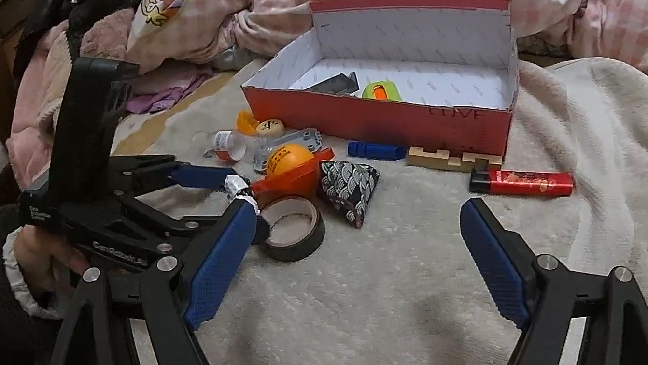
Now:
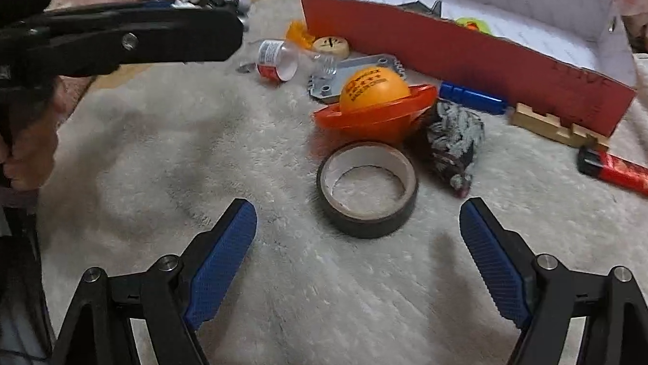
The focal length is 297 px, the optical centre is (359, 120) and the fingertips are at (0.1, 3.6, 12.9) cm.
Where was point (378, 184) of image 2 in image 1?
[298, 225]
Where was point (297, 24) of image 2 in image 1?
[243, 113]
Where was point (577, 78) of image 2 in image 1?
[452, 116]
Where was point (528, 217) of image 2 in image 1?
[417, 235]
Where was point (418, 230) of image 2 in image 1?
[326, 254]
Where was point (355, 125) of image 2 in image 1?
[276, 186]
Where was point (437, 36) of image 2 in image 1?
[340, 108]
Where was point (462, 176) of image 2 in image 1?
[354, 211]
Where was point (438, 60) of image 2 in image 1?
[347, 126]
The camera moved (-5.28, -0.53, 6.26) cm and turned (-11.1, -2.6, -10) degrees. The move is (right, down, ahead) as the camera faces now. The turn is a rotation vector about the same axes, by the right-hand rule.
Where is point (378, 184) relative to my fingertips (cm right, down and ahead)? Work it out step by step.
Match in image 1: (298, 225)
Lens distortion: too large to triangulate
Depth ~ 15.3 cm
Right of the camera = (x - centre x) * depth / focal length = (378 - 359) * 15.3 / 297 = 1.0 cm
Down from the camera = (y - centre y) * depth / focal length = (184 - 120) * 15.3 / 297 = 3.3 cm
Offset = (right, down, depth) - fingertips = (1.0, 3.3, 15.3) - (0.1, 3.6, 12.9) = (0.9, -0.3, 2.4) cm
Between the fingers? no
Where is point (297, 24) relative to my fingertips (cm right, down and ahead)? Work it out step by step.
Match in image 1: (243, 113)
Lens distortion: too large to triangulate
Depth ~ 25.4 cm
Right of the camera ~ -5.6 cm
Down from the camera ~ -8.7 cm
Offset = (right, down, depth) - fingertips = (-5.6, -8.7, 25.4) - (0.1, 3.6, 12.9) = (-5.7, -12.3, 12.5) cm
Between the fingers? no
